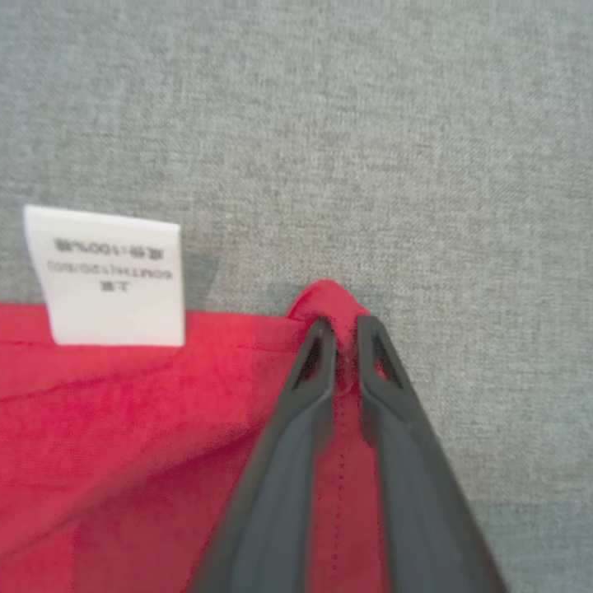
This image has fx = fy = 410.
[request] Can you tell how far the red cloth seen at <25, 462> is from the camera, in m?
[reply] Approx. 0.086 m
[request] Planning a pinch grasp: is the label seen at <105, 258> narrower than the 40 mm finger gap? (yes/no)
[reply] Yes
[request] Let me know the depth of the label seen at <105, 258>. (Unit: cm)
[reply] Approx. 7.5 cm
